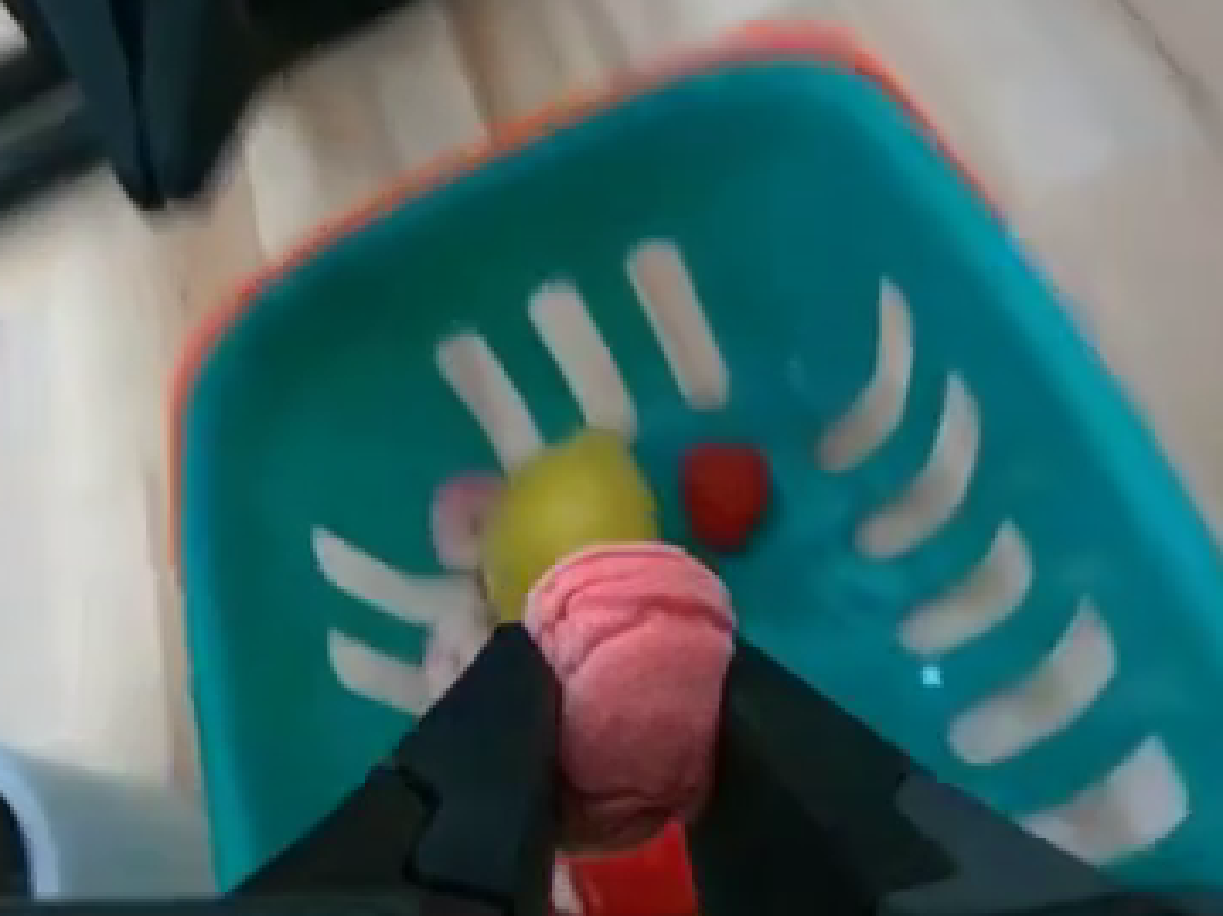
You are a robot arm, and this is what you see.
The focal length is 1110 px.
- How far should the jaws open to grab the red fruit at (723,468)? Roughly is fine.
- Somewhere near 2 cm.
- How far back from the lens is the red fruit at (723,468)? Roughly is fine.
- Estimated at 27 cm.
